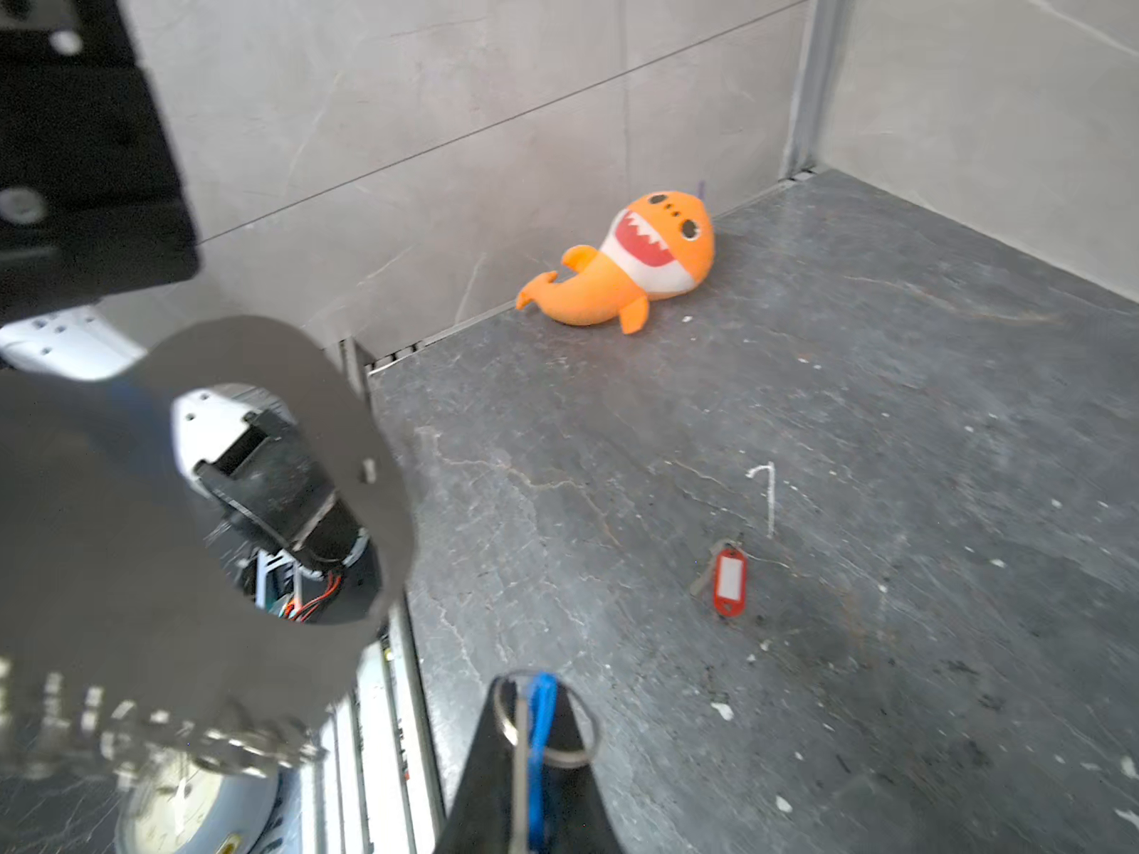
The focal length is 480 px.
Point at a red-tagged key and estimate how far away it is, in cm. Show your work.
Position in the image: (730, 571)
Opposite edges: (728, 616), (731, 547)
Span in pixels = sqrt((731 - 728)**2 + (616 - 547)**2) = 69 px
Actual span ~ 5.0 cm
Distance = focal length * actual span / span in pixels = 480 * 5.0 / 69 = 34.8 cm
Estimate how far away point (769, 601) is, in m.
0.349
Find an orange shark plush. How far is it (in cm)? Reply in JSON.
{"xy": [654, 256], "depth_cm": 51.9}
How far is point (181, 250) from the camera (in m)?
0.134
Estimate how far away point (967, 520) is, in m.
0.354
